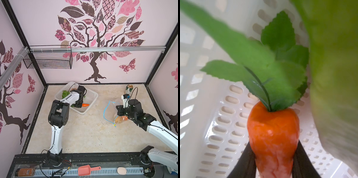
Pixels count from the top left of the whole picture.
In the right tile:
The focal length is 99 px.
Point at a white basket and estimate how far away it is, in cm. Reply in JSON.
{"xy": [224, 123], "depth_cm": 9.5}
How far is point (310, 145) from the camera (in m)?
0.130
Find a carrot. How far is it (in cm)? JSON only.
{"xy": [273, 135], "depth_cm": 6.0}
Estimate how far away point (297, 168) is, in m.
0.060
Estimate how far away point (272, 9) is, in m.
0.066
